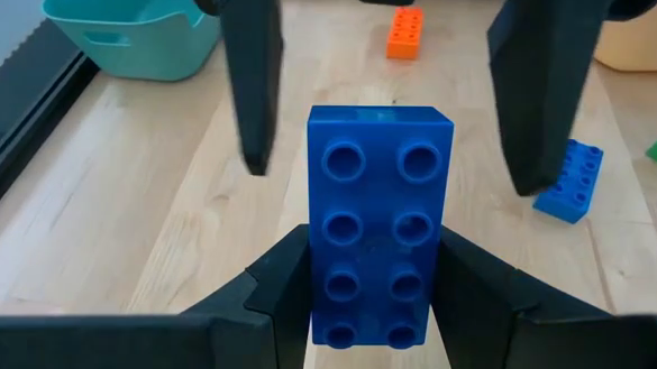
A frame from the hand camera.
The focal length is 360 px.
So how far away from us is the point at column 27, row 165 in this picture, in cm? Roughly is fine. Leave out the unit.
34
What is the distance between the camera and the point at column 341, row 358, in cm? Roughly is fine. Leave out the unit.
23
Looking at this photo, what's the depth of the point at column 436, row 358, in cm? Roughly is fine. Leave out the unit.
23
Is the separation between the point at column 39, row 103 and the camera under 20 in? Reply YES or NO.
YES.
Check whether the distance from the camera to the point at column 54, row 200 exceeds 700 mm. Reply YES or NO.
NO.
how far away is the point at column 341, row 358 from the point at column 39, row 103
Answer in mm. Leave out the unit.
369
